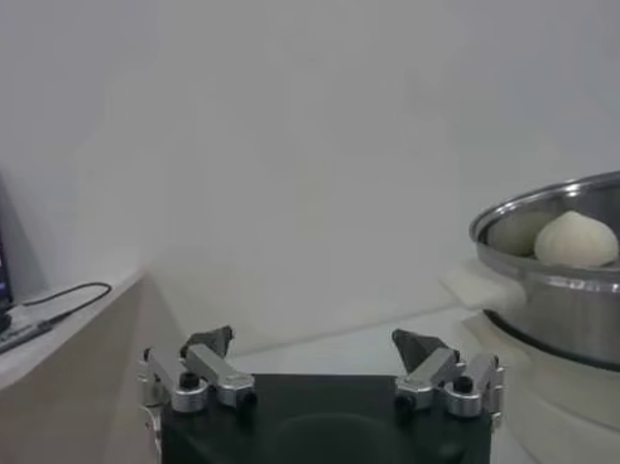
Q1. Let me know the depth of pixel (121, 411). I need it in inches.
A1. 31.2 in

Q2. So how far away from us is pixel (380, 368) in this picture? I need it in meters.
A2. 0.609 m

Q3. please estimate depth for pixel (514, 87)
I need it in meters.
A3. 0.651 m

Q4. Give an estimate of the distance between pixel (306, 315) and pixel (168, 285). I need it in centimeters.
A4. 25.4 cm

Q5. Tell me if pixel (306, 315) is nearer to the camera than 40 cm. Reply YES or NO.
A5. NO

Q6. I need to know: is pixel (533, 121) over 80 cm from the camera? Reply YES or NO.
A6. NO

